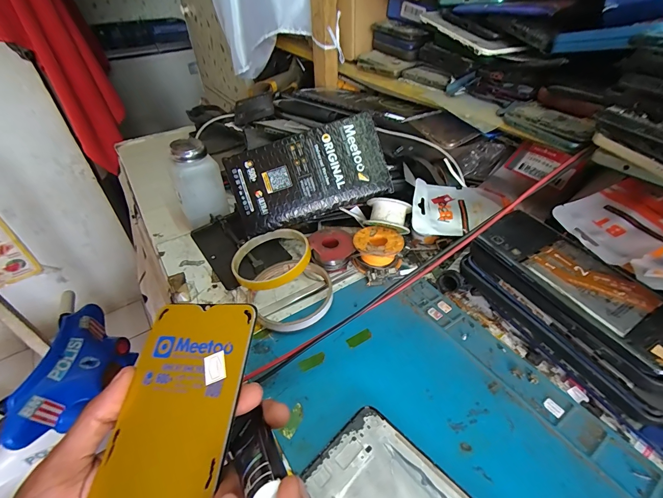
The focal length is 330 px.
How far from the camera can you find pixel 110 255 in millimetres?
1344

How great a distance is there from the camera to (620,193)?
1.047 feet

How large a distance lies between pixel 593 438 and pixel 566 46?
30.0 centimetres

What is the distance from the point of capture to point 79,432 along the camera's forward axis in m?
0.170

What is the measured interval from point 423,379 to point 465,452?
0.056 metres

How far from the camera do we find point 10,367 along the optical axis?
1385 mm

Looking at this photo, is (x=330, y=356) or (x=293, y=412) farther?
(x=330, y=356)

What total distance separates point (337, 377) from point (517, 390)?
14.2 cm

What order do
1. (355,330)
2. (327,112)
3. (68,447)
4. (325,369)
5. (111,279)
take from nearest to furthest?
1. (68,447)
2. (325,369)
3. (355,330)
4. (327,112)
5. (111,279)

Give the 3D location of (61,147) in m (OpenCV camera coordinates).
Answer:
(-0.963, -0.361, 1.168)

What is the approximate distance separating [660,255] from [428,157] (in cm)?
24.7

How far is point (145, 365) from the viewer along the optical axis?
189 mm

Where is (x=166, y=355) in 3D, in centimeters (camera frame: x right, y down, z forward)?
(-9.6, 6.2, 19.1)

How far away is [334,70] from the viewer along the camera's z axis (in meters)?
0.477

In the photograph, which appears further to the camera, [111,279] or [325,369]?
[111,279]

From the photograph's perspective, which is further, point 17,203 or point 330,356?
point 17,203

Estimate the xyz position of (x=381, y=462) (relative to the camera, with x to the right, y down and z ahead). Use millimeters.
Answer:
(33, 141, 217)

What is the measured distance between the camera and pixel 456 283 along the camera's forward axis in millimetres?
317

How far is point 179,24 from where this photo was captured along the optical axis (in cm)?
221.4

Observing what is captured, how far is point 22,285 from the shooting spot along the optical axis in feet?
4.208

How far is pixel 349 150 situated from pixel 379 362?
0.732 feet

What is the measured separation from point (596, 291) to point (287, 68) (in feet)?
2.033

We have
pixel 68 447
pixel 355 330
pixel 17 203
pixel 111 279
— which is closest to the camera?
pixel 68 447
